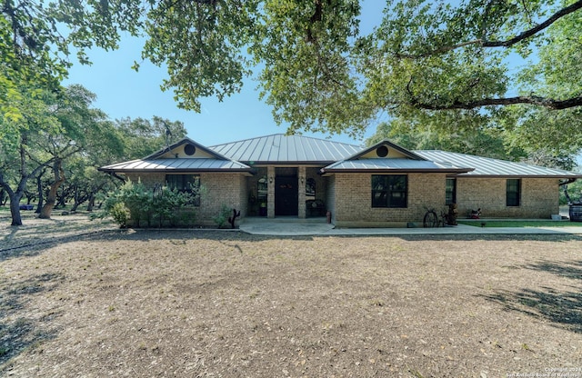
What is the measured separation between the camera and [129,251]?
277 inches

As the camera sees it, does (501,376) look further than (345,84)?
No

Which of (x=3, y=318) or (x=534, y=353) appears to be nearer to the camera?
(x=534, y=353)

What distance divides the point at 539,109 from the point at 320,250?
11699mm

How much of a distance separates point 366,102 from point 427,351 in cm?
764

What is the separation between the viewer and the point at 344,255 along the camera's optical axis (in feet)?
21.5

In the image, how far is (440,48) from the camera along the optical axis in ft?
20.4

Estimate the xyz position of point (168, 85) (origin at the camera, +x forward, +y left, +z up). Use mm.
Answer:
(6277, 3484, 2940)

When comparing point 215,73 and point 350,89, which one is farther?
point 350,89

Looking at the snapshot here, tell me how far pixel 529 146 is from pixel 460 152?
18.3m

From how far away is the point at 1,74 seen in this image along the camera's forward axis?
16.8 feet

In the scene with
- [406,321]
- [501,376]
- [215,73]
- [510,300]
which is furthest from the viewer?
[215,73]

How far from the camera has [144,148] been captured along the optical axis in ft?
82.8

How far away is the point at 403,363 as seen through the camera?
2426 mm

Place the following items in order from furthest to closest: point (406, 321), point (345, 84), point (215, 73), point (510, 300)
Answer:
point (345, 84) > point (215, 73) > point (510, 300) > point (406, 321)

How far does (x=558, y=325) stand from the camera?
3.14 meters

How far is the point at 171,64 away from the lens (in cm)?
601

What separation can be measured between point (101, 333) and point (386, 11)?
31.3 ft

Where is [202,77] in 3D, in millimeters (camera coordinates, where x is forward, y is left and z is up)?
(6254, 2516, 3161)

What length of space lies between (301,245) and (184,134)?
35.8m

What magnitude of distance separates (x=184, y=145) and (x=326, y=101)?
28.4ft

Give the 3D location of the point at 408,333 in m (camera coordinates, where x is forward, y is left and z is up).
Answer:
(2.96, -1.58, -1.93)

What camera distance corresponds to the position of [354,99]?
26.3 feet
